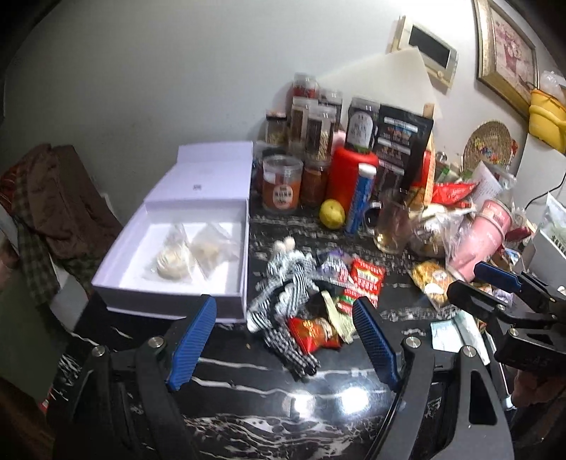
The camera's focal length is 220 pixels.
The camera sees the black marbled countertop at x=318, y=400 at a depth of 192 mm.
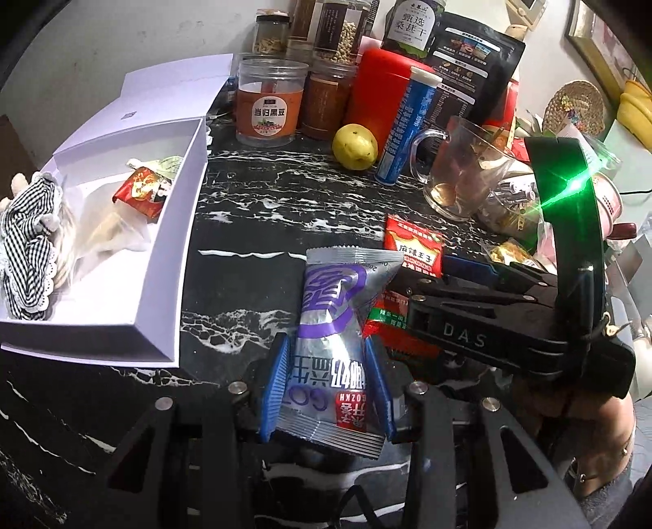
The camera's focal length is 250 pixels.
The camera sees the small red packet at x=141, y=191 at a depth of 144 mm.
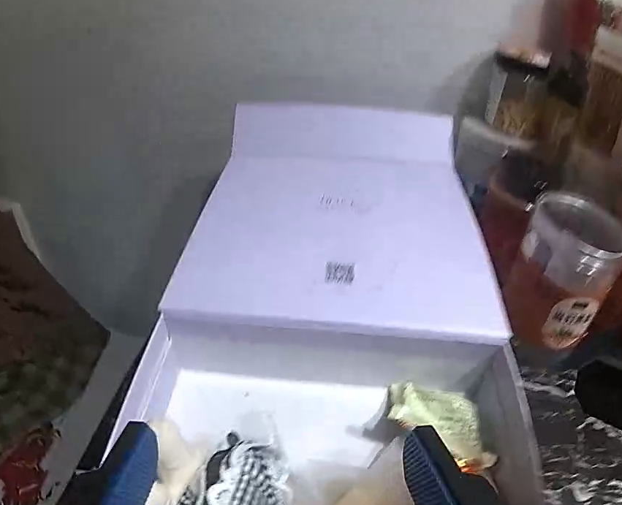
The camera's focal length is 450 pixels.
The camera sees the open white cardboard box at x=132, y=403 at a depth of 219 mm.
